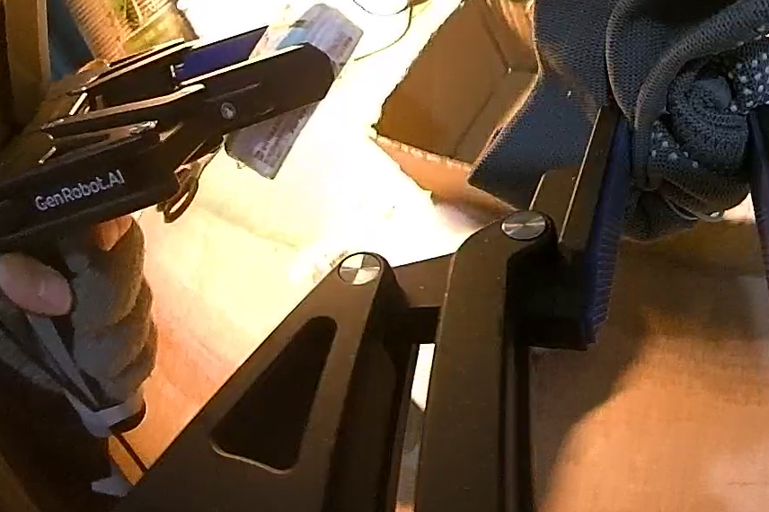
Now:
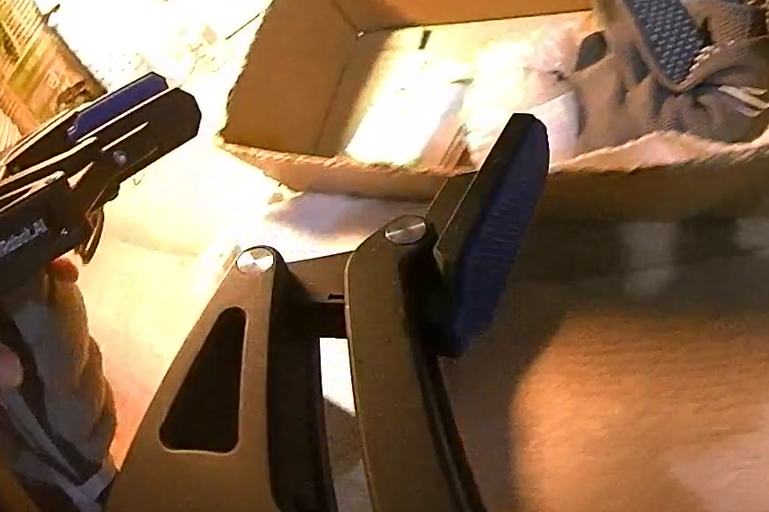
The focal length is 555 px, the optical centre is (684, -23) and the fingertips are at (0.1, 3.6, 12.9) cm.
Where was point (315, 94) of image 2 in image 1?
[461, 112]
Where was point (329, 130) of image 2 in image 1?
[468, 143]
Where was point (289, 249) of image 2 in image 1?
[399, 254]
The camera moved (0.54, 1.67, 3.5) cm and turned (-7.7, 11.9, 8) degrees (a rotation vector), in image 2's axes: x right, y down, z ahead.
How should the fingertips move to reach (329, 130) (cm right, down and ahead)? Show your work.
Same point in image 1: (468, 143)
Lens distortion: too large to triangulate
Estimated depth ≈ 25.0 cm
Right of the camera ≈ -19.5 cm
Down from the camera ≈ 8.4 cm
Offset = (right, down, depth) - fingertips = (-19.5, 8.4, 25.0) - (0.1, 3.6, 12.9) = (-19.6, 4.8, 12.1) cm
Between the fingers? no
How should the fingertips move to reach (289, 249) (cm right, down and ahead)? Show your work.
Same point in image 1: (399, 254)
Lens distortion: too large to triangulate
Estimated depth ≈ 19.5 cm
Right of the camera ≈ -19.3 cm
Down from the camera ≈ 13.3 cm
Offset = (right, down, depth) - fingertips = (-19.3, 13.3, 19.5) - (0.1, 3.6, 12.9) = (-19.4, 9.7, 6.6) cm
Between the fingers? no
